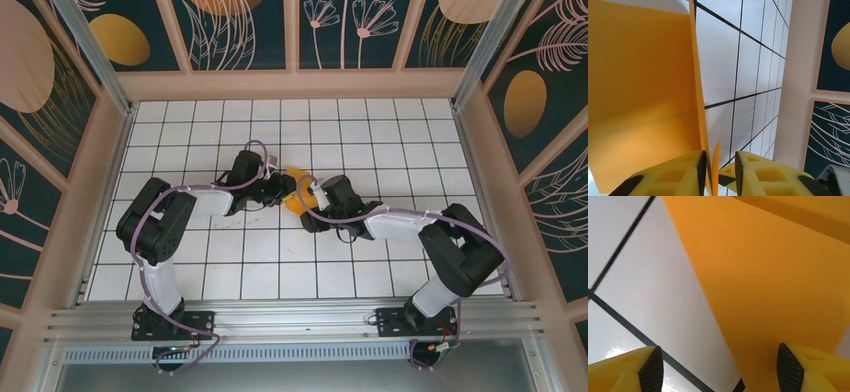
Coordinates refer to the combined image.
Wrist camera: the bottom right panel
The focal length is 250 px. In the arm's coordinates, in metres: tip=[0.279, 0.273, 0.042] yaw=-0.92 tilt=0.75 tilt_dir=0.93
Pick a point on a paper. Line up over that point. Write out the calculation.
Paper: pixel (778, 257)
Where the gripper would land: (733, 353)
Gap right in the picture ≈ 0.024 m
Gap up in the picture ≈ 0.042 m
Picture right, in the arm's axes = (cos(yaw), sin(yaw)) = (cos(-0.92), sin(-0.92)) = (0.606, -0.796)
Picture up, in the arm's axes = (-sin(yaw), cos(yaw)) = (0.796, 0.606)
Move = gap right * picture right + gap up * picture up = 0.024 * (0.606, -0.796) + 0.042 * (0.796, 0.606) = (0.048, 0.006) m
Target = tip + move = (0.279, 0.273) + (0.048, 0.006) = (0.327, 0.279) m
Length of the move = sqrt(0.048^2 + 0.006^2) = 0.048 m
Lined up before moving (within 0.02 m)? 0.048 >= 0.02, so no
